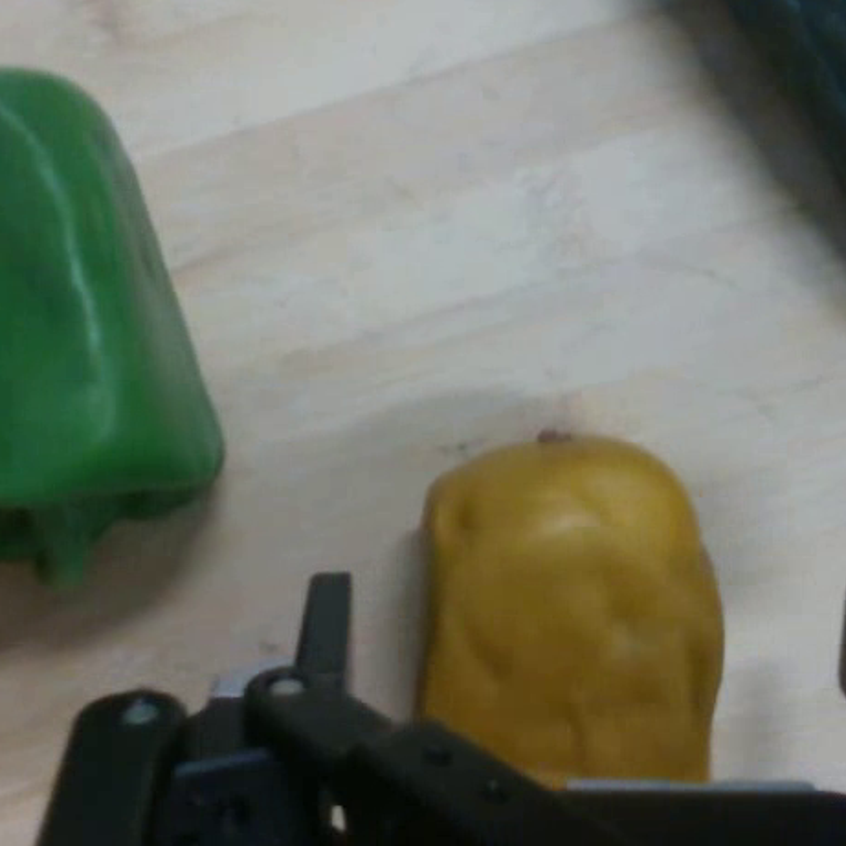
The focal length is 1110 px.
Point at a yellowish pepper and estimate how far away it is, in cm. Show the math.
Location: (575, 646)
Edge pixels: (430, 611), (720, 611)
Size in the image = 720 - 430 = 290 px
Physical size ≈ 4.8 cm
Depth = focal length × physical size / size in the image = 1110 × 4.8 / 290 = 18.4 cm
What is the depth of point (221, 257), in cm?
23.1
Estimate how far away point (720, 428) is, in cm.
22.9
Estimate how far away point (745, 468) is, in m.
0.229
